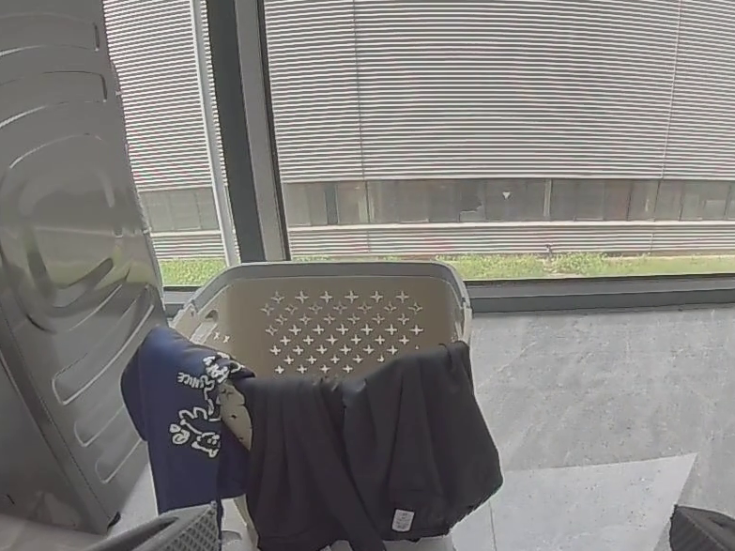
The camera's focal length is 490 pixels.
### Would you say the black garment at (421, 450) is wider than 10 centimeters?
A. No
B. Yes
B. Yes

